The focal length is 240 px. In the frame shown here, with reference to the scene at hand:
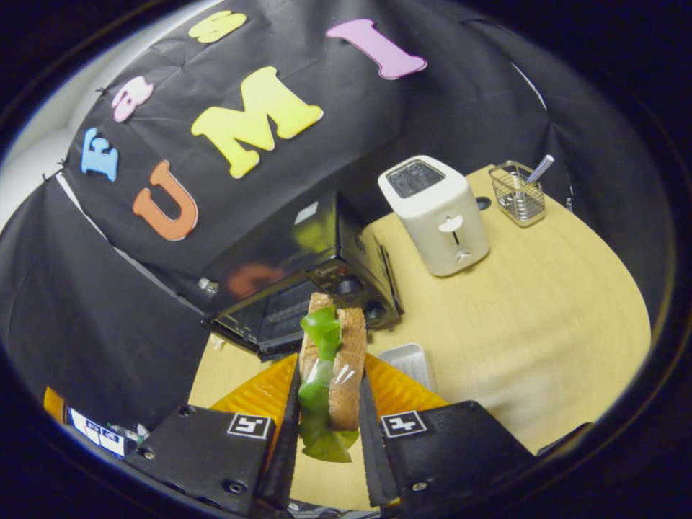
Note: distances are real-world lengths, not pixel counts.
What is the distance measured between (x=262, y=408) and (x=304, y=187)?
2.217ft

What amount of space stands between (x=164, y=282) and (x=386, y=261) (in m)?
1.10

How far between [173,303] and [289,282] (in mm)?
947

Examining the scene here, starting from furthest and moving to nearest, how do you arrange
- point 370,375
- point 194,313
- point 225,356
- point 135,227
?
point 194,313 > point 135,227 > point 225,356 > point 370,375

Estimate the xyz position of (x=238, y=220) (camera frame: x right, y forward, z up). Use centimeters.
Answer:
(-36.8, 73.0, 15.4)

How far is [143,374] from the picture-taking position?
672 mm

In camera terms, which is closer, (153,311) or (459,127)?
(459,127)

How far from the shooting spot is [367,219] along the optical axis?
28.88 inches

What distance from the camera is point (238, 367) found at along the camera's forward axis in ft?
1.69

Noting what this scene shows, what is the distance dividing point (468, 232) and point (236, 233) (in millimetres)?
728

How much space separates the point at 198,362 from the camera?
0.78m

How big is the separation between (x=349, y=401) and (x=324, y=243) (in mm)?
248

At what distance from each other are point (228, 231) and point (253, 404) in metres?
0.80

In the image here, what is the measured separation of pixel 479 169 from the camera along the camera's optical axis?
583mm

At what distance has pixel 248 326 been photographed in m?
0.44

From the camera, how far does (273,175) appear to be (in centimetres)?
63.6

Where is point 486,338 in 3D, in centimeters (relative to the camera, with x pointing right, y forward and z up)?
(20.6, 27.0, -12.4)

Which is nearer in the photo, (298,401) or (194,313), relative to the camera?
(298,401)

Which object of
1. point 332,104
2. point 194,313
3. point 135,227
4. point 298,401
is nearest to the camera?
point 298,401

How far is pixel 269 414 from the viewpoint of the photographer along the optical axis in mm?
69

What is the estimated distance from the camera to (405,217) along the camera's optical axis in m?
0.33

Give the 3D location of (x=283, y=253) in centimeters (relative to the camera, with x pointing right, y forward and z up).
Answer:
(-10.2, 37.4, 1.2)

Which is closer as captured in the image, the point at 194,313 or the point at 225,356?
the point at 225,356
